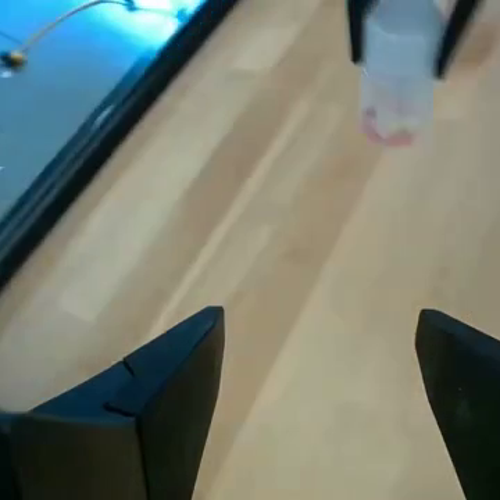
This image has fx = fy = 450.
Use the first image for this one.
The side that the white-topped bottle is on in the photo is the right.
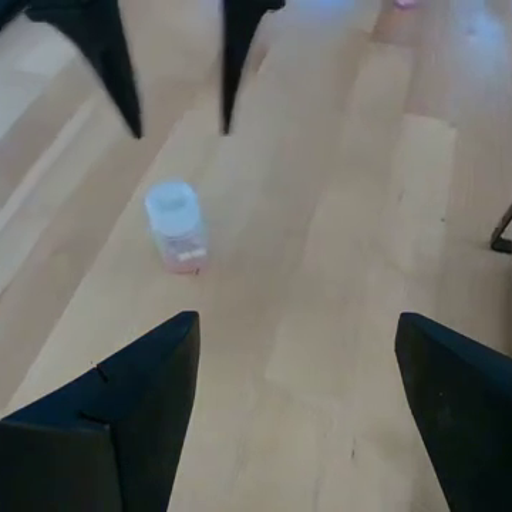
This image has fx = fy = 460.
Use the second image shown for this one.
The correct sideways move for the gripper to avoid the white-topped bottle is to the right.
